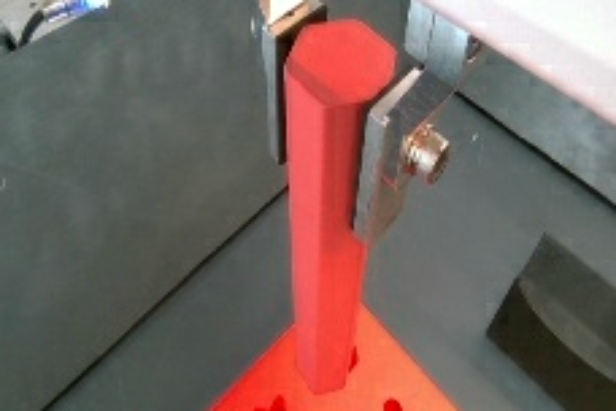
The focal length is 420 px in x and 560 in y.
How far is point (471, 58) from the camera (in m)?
0.097
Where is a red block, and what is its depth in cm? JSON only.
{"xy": [333, 77], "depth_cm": 11.9}
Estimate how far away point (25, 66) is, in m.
0.328
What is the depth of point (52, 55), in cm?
34.0
